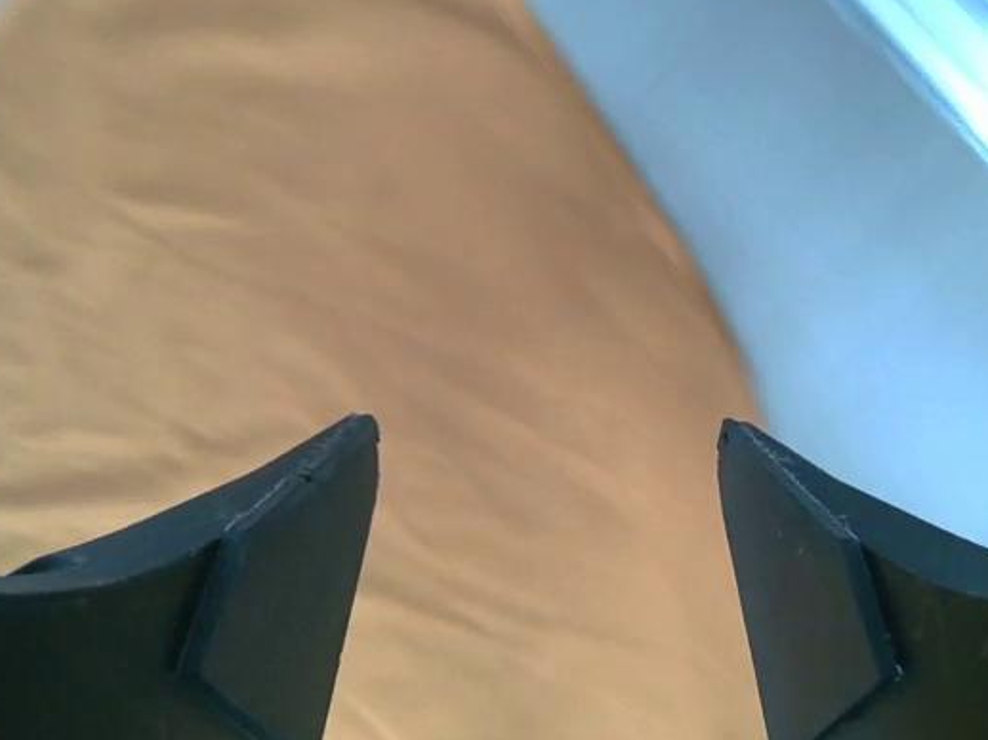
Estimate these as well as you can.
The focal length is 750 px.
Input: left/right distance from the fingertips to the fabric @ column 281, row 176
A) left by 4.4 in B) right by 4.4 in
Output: A) left by 4.4 in
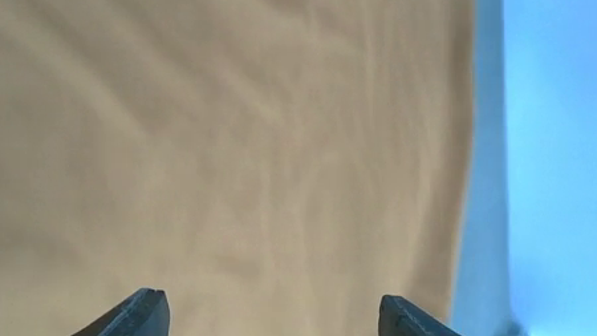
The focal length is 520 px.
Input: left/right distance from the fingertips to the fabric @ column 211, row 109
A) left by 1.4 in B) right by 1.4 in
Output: A) left by 1.4 in
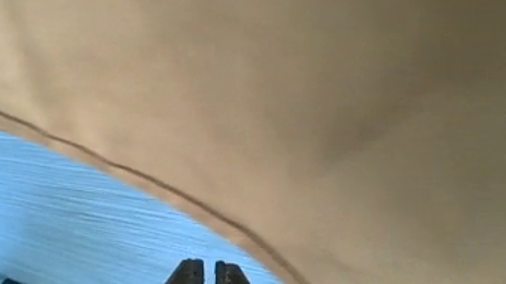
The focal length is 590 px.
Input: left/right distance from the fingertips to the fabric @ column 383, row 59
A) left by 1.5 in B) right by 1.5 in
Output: B) right by 1.5 in
